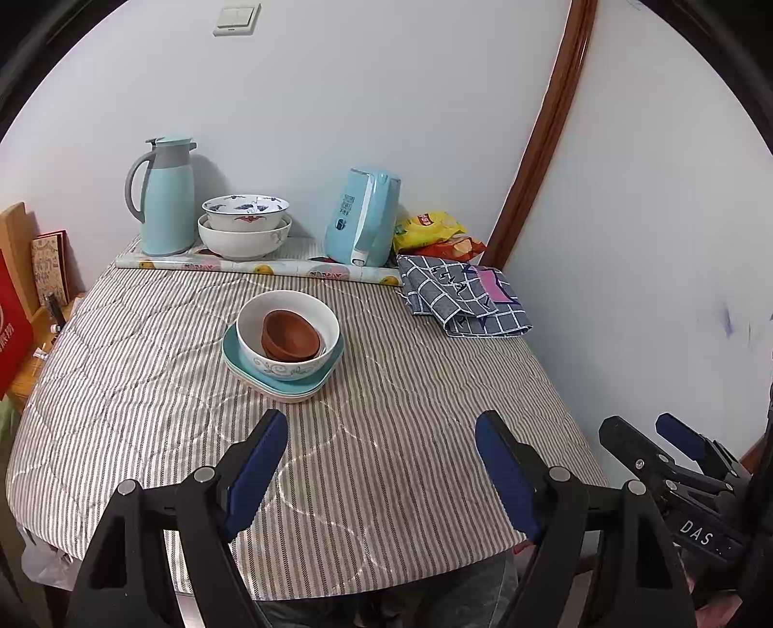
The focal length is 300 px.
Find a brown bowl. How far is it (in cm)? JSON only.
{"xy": [288, 338], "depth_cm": 34.5}
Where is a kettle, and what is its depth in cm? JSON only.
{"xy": [358, 236], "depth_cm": 54.8}
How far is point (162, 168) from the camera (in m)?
0.371
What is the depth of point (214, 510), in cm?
6.1
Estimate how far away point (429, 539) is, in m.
0.255
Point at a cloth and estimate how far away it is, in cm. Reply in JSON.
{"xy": [471, 299], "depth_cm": 58.2}
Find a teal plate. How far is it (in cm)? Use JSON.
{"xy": [232, 351], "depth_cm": 32.6}
